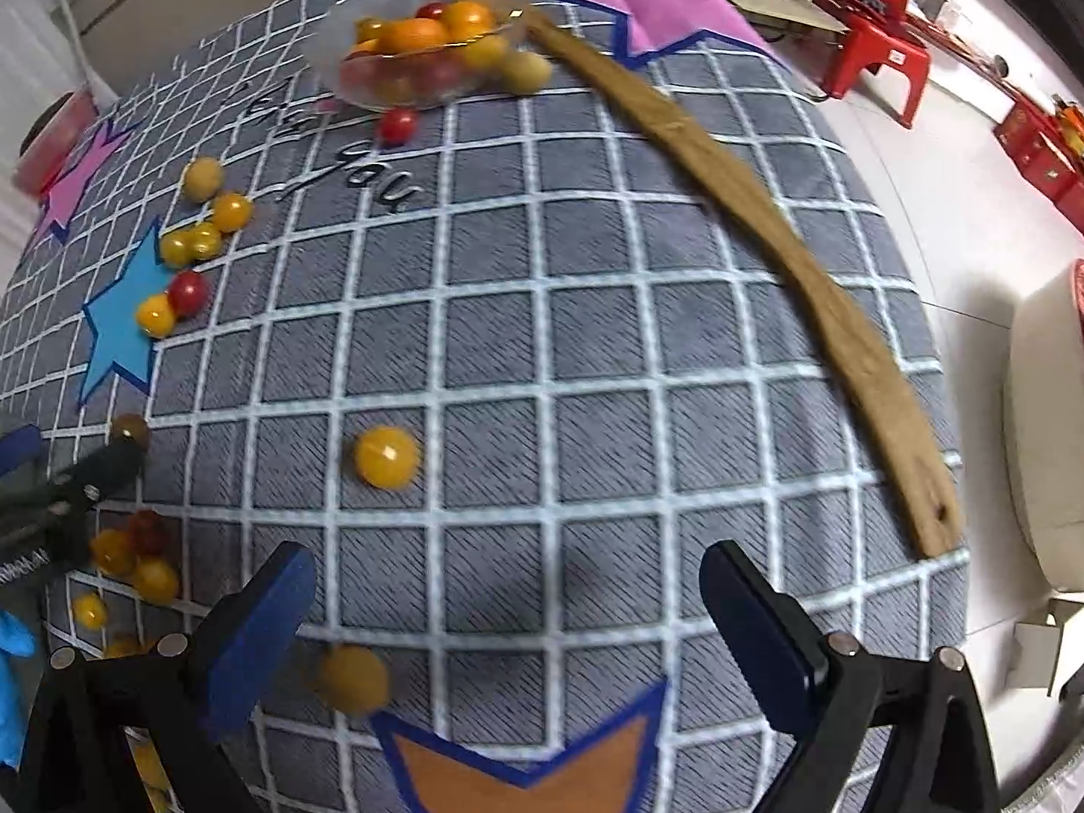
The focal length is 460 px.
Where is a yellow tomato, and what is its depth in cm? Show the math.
Location: (388, 456)
Edges: (353, 457), (419, 457)
Apparent size = 419 − 353 = 66 px
Physical size ≈ 2.3 cm
Depth = focal length × physical size ÷ apparent size = 460 × 2.3 ÷ 66 = 16.0 cm
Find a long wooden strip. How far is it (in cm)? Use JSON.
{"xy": [764, 220], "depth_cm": 16.0}
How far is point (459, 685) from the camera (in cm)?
13.7
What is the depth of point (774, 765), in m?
0.112
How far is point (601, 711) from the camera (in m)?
0.130
